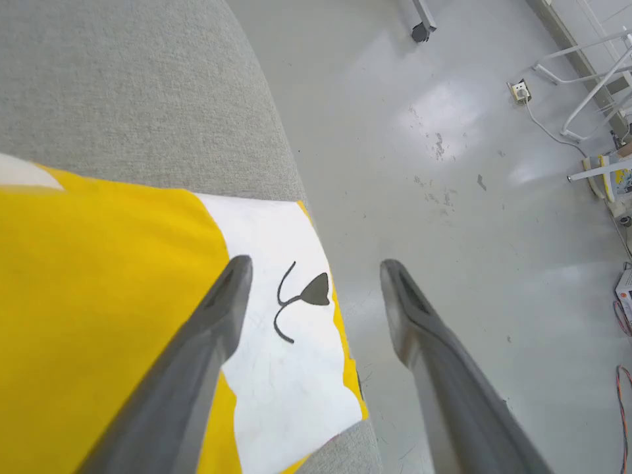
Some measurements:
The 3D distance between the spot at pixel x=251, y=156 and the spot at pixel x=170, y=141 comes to 5.4 cm.
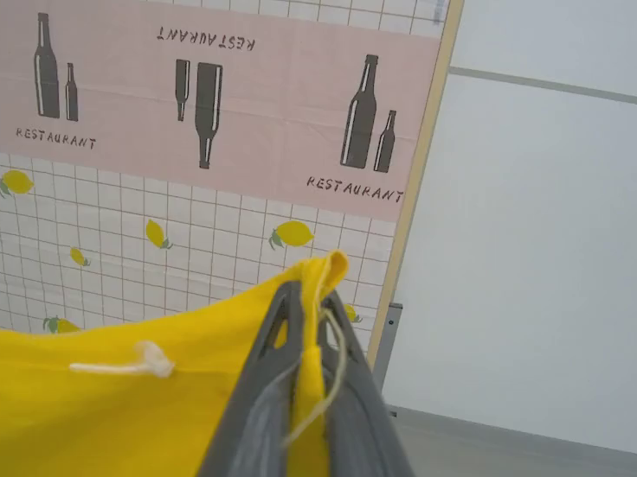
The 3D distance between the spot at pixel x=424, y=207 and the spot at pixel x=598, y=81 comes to 39.3 cm.
